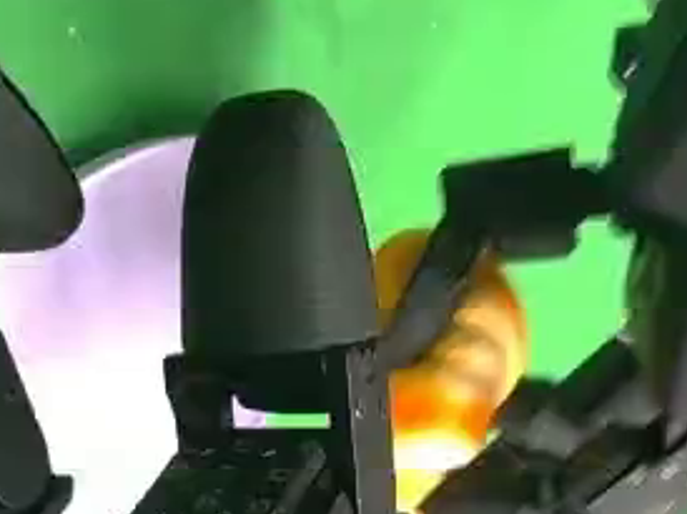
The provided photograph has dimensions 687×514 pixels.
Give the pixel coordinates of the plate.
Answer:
(101, 362)

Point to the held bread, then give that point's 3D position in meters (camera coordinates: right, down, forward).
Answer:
[447,377], at (0.027, 0.032, 0.258)

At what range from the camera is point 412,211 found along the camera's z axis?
0.421m

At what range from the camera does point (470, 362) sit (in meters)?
0.262

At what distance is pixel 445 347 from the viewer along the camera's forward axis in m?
0.262

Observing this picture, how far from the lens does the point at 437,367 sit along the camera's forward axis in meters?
0.259
